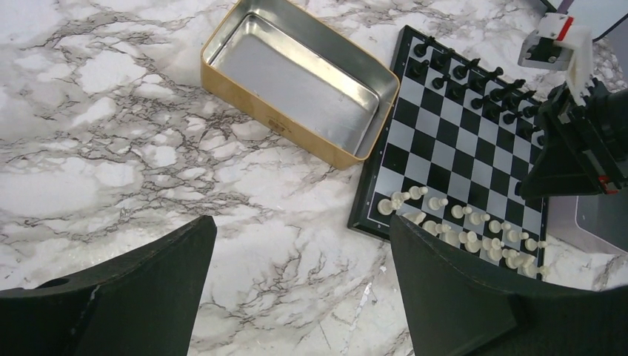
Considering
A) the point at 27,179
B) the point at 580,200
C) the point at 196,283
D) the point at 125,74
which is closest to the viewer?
the point at 196,283

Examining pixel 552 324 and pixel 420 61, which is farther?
pixel 420 61

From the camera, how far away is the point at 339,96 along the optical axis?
15.26 inches

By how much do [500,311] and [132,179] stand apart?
0.318 m

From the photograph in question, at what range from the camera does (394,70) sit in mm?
407

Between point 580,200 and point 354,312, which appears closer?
point 354,312

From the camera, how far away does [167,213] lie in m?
0.304

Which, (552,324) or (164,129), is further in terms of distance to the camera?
(164,129)

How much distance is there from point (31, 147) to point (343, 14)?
14.50 inches

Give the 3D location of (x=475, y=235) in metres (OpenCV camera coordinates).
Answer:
(0.191, 0.065, 0.386)

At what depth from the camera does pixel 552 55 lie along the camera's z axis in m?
0.276

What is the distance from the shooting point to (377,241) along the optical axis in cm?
37.0

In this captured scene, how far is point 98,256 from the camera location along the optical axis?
280mm

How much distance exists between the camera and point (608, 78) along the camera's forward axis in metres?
0.585

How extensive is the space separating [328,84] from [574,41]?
235 millimetres

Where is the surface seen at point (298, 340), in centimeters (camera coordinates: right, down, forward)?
(-1.9, 15.9, 32.1)

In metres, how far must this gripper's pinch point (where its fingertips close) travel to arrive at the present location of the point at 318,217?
0.204

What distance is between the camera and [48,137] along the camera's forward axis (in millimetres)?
284

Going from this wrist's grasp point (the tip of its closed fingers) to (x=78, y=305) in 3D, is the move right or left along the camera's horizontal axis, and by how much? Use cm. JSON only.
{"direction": "left", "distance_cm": 4.0}

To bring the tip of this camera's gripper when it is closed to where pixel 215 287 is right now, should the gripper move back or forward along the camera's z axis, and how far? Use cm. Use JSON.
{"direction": "forward", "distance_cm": 15.6}

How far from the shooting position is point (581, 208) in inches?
19.20

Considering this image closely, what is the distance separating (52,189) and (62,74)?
0.109 meters

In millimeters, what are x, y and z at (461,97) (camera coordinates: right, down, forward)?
(195, -114, 433)

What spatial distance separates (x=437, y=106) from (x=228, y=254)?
313mm

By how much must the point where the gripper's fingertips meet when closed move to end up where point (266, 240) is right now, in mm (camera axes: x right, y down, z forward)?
(-44, 42, 181)

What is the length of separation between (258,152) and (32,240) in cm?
21.0

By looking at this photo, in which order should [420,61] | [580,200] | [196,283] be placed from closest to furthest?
[196,283], [420,61], [580,200]
